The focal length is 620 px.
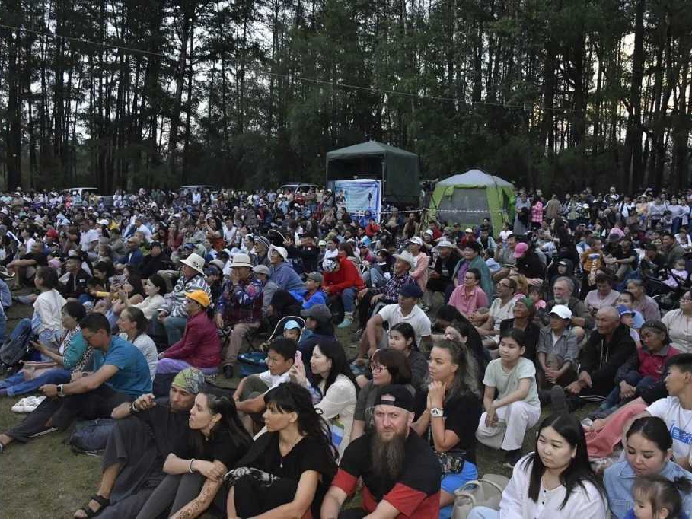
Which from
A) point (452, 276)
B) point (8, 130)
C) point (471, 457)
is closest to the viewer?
point (471, 457)

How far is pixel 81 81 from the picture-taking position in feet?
117

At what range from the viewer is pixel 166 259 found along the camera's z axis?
35.4ft

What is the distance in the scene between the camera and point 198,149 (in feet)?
122

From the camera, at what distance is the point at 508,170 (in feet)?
93.5

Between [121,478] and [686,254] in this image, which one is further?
[686,254]

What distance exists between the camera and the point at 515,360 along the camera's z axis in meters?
4.54

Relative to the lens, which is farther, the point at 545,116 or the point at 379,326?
the point at 545,116

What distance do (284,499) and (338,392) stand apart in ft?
3.62

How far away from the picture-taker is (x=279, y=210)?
72.8 ft

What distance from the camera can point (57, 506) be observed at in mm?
4072

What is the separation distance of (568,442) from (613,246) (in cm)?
813

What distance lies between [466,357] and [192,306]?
2.99m

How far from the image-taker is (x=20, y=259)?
11466mm

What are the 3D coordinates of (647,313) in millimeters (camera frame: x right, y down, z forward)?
(3267, 590, 6702)

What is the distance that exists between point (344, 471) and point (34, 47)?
3820cm

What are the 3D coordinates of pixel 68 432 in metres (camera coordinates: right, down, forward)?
(-2.33, 1.45, 5.16)

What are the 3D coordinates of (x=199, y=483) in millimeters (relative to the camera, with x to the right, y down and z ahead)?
(-871, 1336, 3677)

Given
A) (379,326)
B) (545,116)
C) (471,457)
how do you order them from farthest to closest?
(545,116) > (379,326) > (471,457)

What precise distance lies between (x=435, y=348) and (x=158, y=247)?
25.3 feet

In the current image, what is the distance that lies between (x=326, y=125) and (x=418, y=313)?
2759 cm

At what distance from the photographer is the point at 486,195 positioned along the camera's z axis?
57.8ft

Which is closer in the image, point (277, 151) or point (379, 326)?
point (379, 326)
